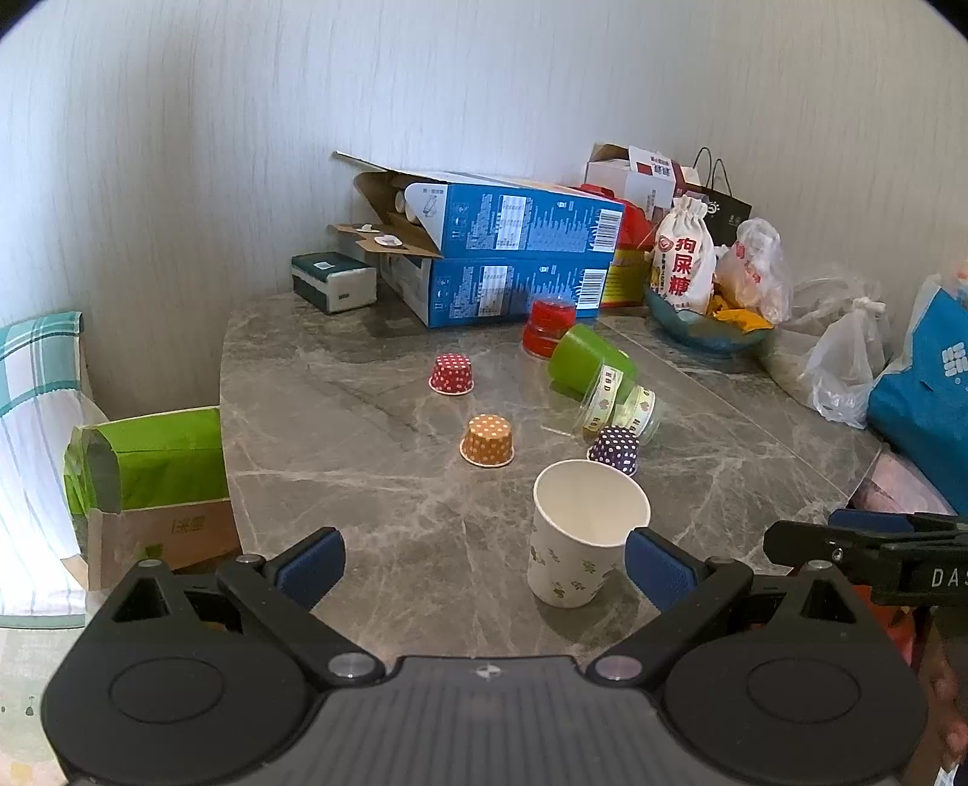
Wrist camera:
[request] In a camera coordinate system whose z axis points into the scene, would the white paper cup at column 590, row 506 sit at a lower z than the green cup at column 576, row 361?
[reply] yes
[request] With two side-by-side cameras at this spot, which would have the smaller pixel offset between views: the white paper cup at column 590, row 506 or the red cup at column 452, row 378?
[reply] the red cup
